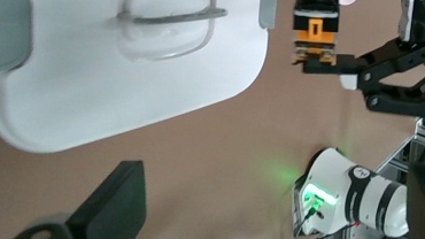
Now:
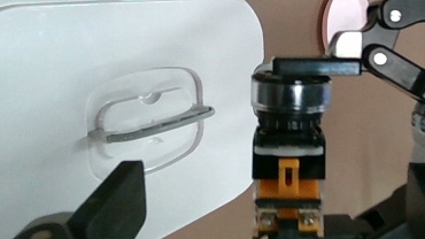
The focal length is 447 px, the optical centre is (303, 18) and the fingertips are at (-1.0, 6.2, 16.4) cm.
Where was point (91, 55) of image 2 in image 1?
out of view
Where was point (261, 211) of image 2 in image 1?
[297, 49]
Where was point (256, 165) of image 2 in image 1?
[295, 21]
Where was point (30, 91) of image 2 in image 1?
out of view
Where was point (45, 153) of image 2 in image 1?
[81, 25]
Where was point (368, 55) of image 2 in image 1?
out of view
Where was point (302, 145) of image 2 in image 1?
[324, 11]
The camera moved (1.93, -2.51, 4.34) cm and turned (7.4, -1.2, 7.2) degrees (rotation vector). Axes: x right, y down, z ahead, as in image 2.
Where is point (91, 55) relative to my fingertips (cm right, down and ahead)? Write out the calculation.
Match in image 1: out of view, so can't triangulate
Estimated depth ≈ 37.0 cm
Right of the camera ≈ -17.7 cm
Down from the camera ≈ 3.1 cm
Offset = (right, down, depth) - fingertips = (-17.7, 3.1, 37.0) - (-1.0, 6.2, 16.4) = (-16.7, -3.1, 20.6) cm
Between the fingers? no
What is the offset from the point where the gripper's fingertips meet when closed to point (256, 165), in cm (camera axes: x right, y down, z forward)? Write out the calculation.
Match in image 1: (295, 21)
Lens distortion: small
With the camera's turn undone = (295, 21) rotated by (-7.4, 1.2, -7.2) degrees = (308, 79)
Shift in y = 79 - 165 = -86 px
Pixels from centre = 79 - 18 = 61 px
Depth = (focal length * move down - pixels from centre * move ahead) / shift = (447 * (-2.51) - 61 * 4.34) / (-86) = (-1121.97 - 264.74) / (-86) = -1386.71 / (-86) = 16.1 cm
Right of the camera = (x - centre x) * depth / focal length = (256 - 303) * 16.1 / 447 = -1.7 cm
Down from the camera = (y - centre y) * depth / focal length = (165 - 18) * 16.1 / 447 = 5.3 cm
Offset = (right, down, depth) - fingertips = (-1.7, 5.3, 16.1) - (-1.0, 6.2, 16.4) = (-0.7, -0.9, -0.3) cm
Between the fingers? yes
